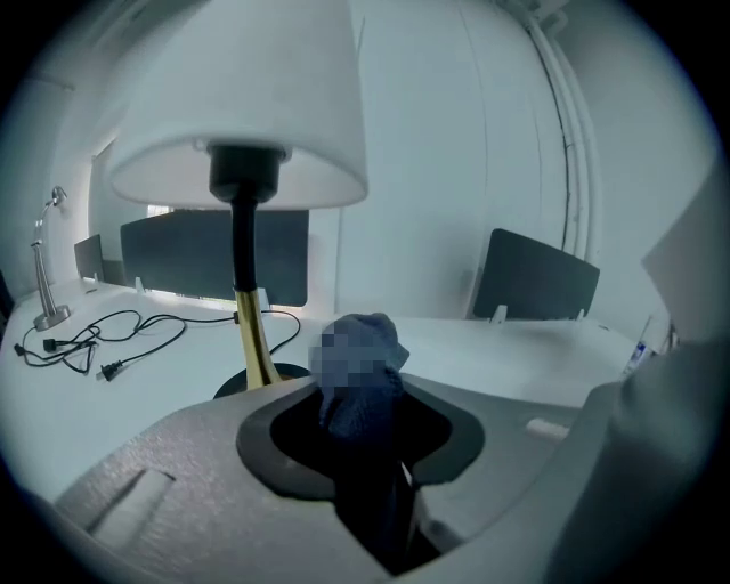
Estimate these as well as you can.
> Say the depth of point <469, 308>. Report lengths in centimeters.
about 54.5 centimeters
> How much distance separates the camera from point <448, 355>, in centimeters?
about 29.6 centimeters
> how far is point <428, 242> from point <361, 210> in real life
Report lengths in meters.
about 0.211 meters
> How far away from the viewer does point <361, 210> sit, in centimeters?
about 43.1 centimeters
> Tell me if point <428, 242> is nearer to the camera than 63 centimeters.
yes
